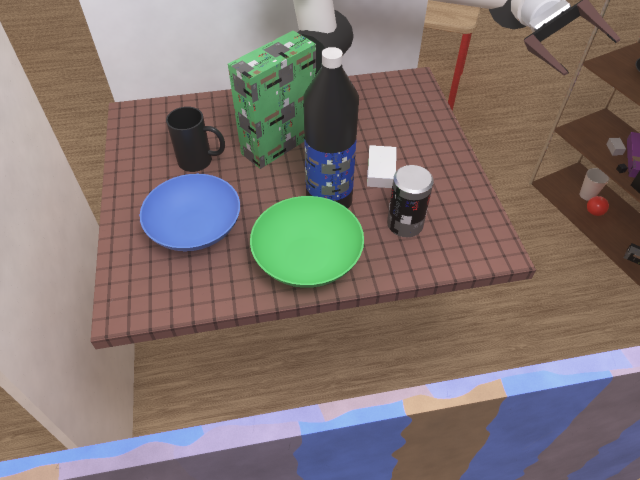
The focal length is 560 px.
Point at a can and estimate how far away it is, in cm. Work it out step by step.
Pixel: (409, 200)
Edges: (400, 236), (416, 165)
Size in pixels = √((416 - 400)² + (236 - 165)²) = 73 px
Physical size ≈ 13.1 cm
Depth = focal length × physical size / size in pixels = 560 × 13.1 / 73 = 100.5 cm
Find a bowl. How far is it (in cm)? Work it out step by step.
Pixel: (190, 212)
Edges: (140, 212), (238, 212)
Size in pixels = 238 - 140 = 98 px
Physical size ≈ 17.1 cm
Depth = focal length × physical size / size in pixels = 560 × 17.1 / 98 = 97.7 cm
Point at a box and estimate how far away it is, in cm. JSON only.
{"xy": [381, 166], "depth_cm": 107.1}
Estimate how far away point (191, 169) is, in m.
1.094
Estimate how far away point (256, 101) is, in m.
0.982
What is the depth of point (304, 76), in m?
1.035
